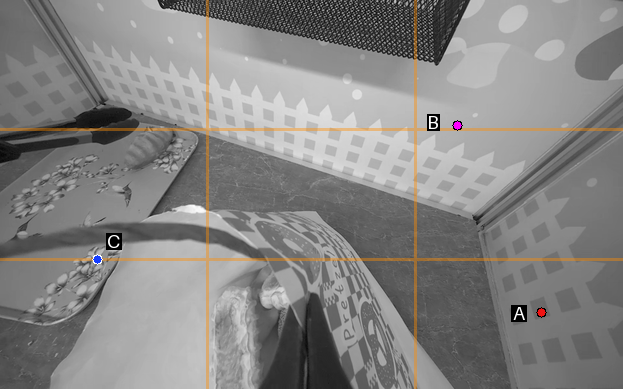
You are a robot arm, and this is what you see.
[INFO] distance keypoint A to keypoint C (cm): 79.8
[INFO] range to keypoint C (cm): 39.8
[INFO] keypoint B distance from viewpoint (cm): 44.0
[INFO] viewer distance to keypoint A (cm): 38.1
